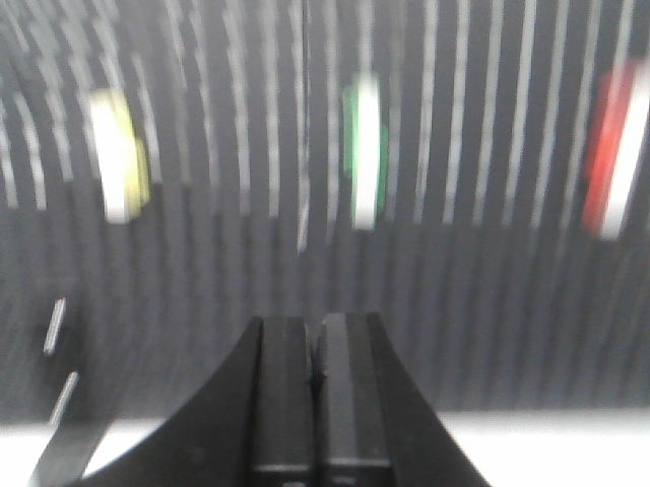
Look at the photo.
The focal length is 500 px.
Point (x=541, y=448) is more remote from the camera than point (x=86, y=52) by forty-three millimetres.
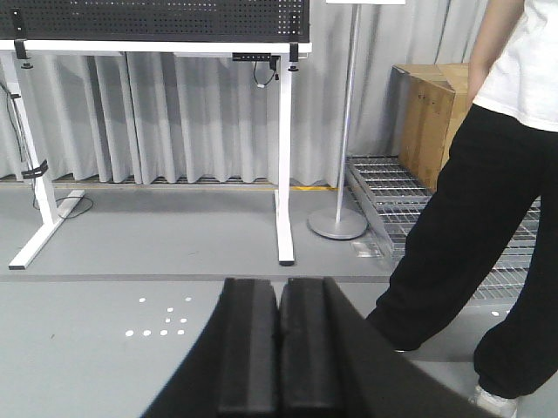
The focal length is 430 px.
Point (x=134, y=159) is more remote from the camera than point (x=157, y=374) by one thousand twenty-nine millimetres.
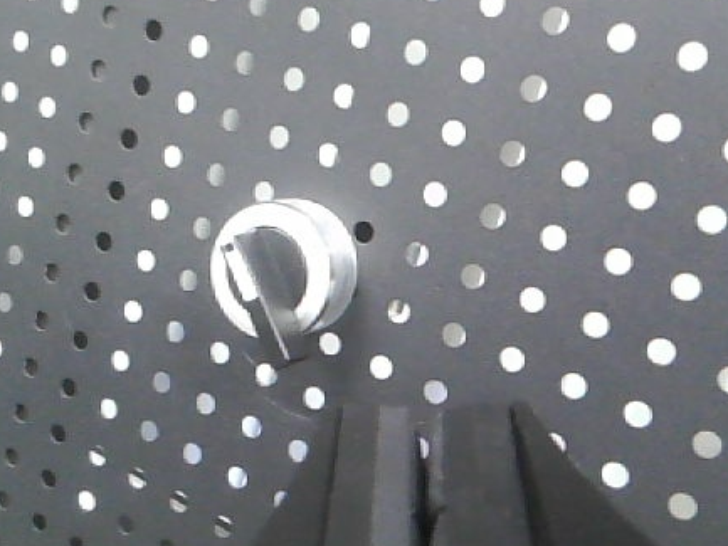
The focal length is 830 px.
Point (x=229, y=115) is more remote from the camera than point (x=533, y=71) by forty-one millimetres.
